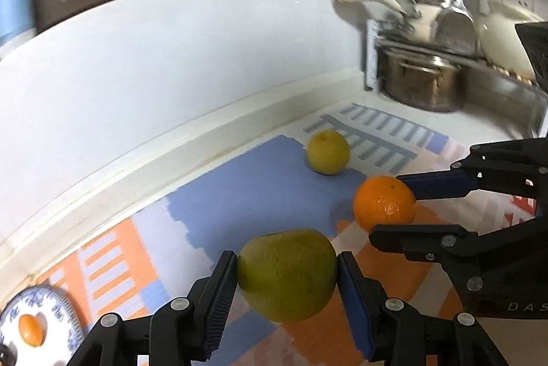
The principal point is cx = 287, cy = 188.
What translation vector, in cm, points from the camera to the green pear? Axes: x right, y down, z forward.
[0.0, 3.5, 10.2]
